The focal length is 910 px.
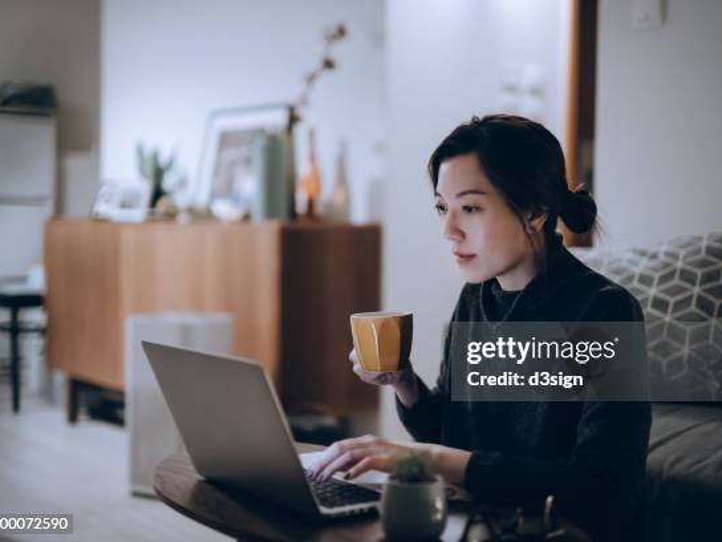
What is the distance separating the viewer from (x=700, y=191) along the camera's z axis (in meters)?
2.37

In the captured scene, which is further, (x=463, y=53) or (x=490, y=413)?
(x=463, y=53)

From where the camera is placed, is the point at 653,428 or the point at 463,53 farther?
the point at 463,53

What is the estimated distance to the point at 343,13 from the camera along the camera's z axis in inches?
134

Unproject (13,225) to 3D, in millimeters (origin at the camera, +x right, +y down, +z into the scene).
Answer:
(-1664, -219, 4380)

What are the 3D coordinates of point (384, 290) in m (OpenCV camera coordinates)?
(0.08, 0.07, 3.15)

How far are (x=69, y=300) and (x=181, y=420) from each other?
3.19m

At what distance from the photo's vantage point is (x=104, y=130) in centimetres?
474

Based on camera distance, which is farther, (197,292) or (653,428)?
(197,292)

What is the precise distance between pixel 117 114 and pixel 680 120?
3.09 metres

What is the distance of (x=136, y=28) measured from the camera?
446cm

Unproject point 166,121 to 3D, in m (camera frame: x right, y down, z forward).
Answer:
(-0.92, -0.71, 4.32)

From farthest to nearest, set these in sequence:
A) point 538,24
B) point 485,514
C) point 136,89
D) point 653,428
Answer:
1. point 136,89
2. point 538,24
3. point 653,428
4. point 485,514

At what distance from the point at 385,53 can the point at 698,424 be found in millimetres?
1753

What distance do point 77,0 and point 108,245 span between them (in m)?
1.61

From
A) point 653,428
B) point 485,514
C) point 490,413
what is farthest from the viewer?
point 653,428

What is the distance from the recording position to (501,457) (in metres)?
0.96

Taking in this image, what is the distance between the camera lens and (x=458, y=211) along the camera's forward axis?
3.74 ft

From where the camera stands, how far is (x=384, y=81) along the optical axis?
3.24m

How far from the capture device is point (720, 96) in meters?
2.31

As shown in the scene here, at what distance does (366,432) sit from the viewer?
3319 millimetres

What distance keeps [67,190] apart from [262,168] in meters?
2.02

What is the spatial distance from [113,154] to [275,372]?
2124mm
